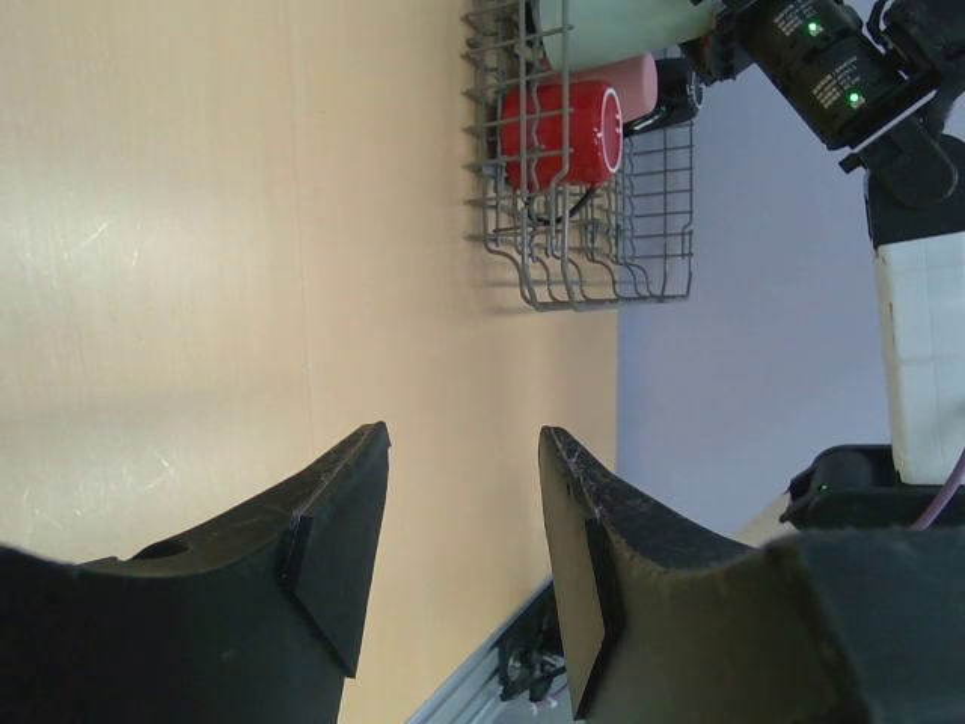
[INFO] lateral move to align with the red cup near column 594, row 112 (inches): right by 3.7
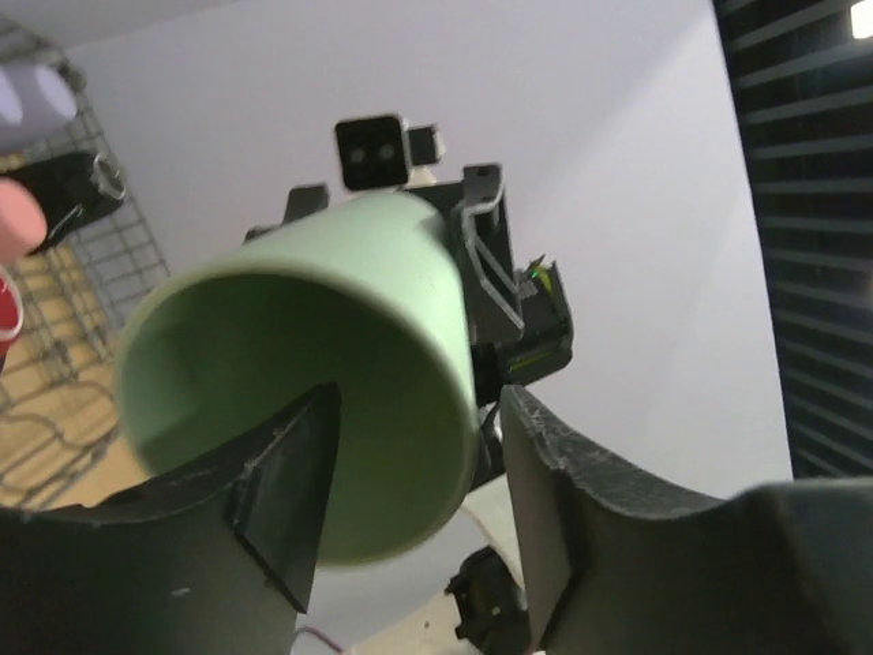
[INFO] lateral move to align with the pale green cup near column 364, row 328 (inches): left by 1.0
